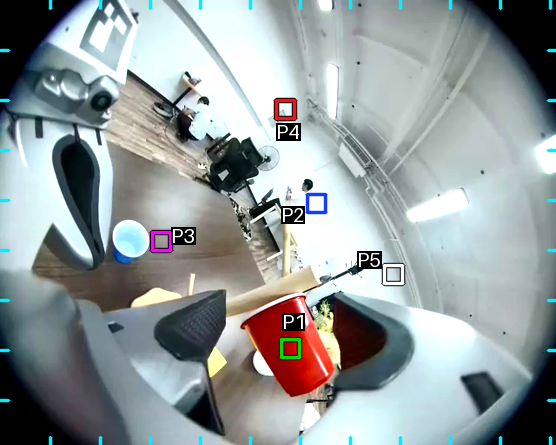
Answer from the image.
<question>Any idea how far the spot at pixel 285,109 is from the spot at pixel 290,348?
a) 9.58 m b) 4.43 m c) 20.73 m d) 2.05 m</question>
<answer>b) 4.43 m</answer>
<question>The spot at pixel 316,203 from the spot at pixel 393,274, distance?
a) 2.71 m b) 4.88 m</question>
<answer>a) 2.71 m</answer>
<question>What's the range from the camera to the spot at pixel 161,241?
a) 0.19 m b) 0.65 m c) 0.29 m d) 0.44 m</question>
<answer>c) 0.29 m</answer>
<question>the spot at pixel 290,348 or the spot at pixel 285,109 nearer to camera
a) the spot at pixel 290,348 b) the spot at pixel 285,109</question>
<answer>a) the spot at pixel 290,348</answer>
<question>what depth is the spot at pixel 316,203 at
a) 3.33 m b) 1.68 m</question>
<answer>a) 3.33 m</answer>
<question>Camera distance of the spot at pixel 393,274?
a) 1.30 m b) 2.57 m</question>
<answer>b) 2.57 m</answer>
